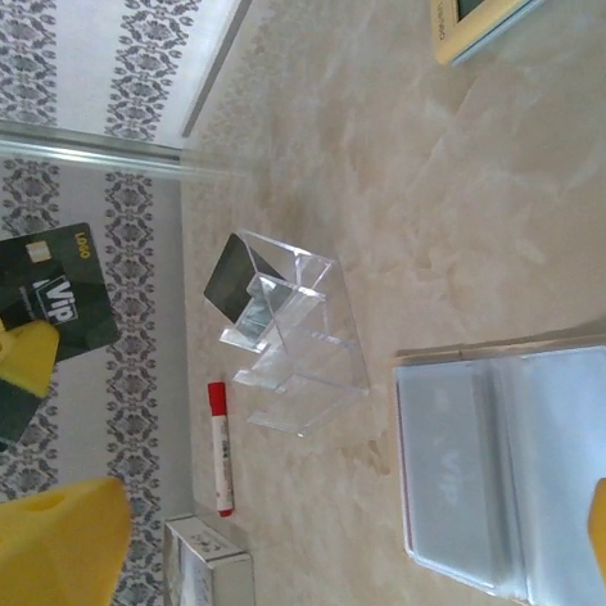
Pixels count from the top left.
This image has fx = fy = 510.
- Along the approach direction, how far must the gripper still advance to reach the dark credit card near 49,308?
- 18.1cm
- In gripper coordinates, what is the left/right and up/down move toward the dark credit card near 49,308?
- left 16.9cm, down 4.5cm
